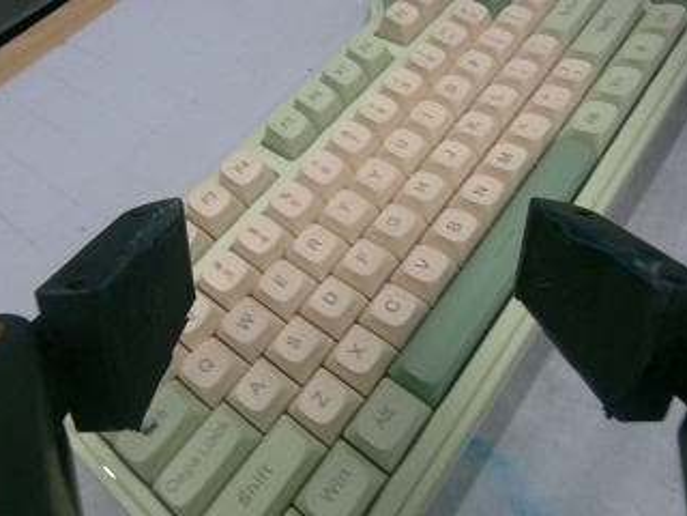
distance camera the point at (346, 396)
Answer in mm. 141
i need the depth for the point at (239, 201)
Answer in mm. 185
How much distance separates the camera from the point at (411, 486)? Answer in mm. 134
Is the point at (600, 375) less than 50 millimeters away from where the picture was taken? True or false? False
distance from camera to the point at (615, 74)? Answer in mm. 196
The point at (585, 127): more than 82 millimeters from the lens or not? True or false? True
